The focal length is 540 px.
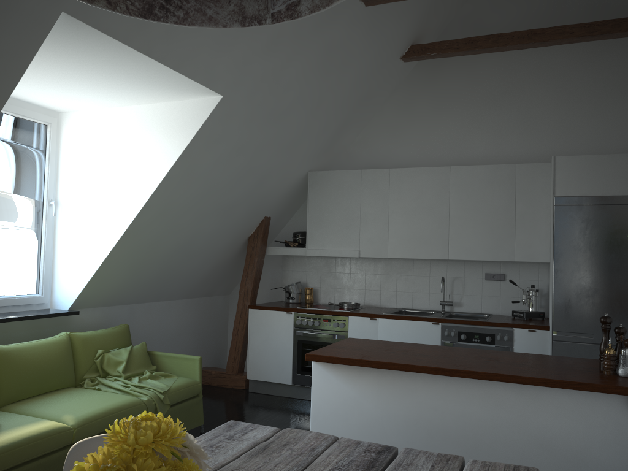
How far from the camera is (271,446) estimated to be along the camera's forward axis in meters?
1.87

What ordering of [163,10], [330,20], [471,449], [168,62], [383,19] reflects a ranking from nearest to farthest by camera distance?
[163,10], [471,449], [168,62], [330,20], [383,19]

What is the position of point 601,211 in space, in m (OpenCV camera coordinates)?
(2.36, -0.20, 4.46)

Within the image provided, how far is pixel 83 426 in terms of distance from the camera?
10.6 feet

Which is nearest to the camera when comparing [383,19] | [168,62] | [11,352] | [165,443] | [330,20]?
[165,443]

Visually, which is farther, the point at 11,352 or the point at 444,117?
the point at 444,117

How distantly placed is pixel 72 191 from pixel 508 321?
3.93 m

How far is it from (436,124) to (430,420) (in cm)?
382

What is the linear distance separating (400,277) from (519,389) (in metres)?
3.33

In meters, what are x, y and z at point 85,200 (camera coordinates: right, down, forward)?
(-1.85, -0.28, 4.40)

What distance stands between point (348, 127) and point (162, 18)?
4704 millimetres

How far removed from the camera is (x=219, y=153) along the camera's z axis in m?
4.41

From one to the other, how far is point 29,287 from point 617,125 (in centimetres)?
2483

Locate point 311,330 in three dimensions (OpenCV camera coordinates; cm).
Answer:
(-2, 95, 544)

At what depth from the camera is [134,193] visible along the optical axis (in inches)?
166

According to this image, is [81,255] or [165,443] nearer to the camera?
[165,443]

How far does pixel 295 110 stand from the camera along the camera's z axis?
480cm

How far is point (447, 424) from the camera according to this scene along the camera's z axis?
2.68m

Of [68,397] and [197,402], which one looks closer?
[68,397]

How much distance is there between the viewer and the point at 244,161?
188 inches

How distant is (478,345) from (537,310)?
959 mm

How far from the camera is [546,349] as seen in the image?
460cm

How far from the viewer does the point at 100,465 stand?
2.88ft
